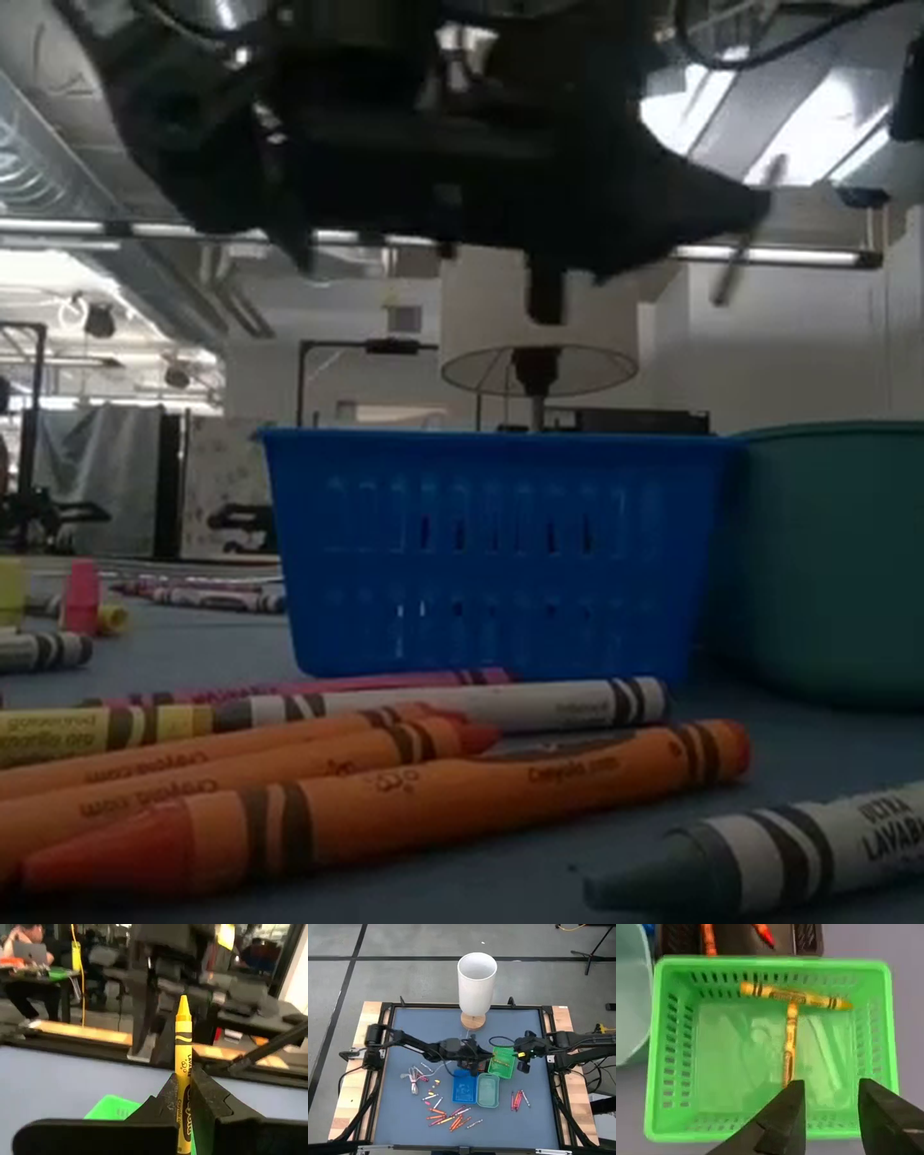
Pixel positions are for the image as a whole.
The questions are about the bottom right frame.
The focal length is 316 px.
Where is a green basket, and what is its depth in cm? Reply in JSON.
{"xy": [769, 1055], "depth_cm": 25.0}
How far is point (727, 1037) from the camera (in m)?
0.25
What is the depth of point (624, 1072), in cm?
24.5
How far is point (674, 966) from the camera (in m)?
0.20
